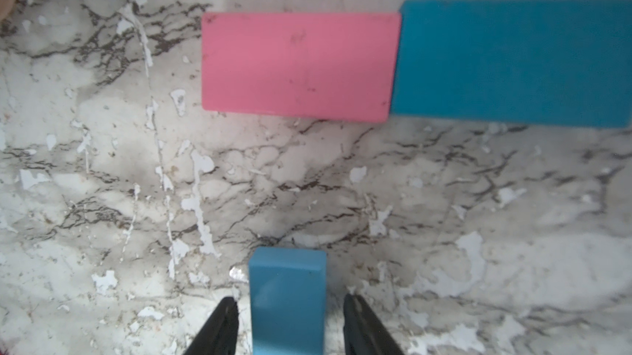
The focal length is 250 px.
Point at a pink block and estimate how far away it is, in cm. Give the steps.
Location: (299, 66)
Edges: (201, 67), (394, 67)
Size in pixels = 394 - 201 = 193 px
Physical size ≈ 6.0 cm
Depth = focal length · physical size / size in pixels = 250 · 6.0 / 193 = 7.8 cm
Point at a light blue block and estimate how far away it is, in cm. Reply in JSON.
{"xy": [288, 319], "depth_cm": 9.1}
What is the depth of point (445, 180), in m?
0.087
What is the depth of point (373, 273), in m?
0.098
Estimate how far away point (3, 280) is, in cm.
13.8
